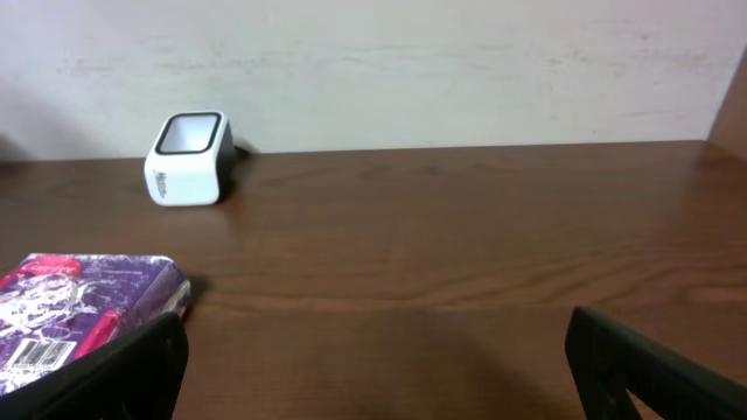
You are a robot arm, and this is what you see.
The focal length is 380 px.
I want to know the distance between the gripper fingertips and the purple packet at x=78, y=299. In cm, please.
I'd put it at 25.9 cm.
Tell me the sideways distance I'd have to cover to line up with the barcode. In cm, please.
19.7 cm left, roughly.
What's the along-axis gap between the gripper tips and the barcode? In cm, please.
About 9.4 cm, forward only.
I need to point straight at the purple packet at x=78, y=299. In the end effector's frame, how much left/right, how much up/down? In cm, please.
You'd move 20.1 cm left and 9.2 cm down.
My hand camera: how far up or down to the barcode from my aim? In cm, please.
I'd say 10.1 cm down.
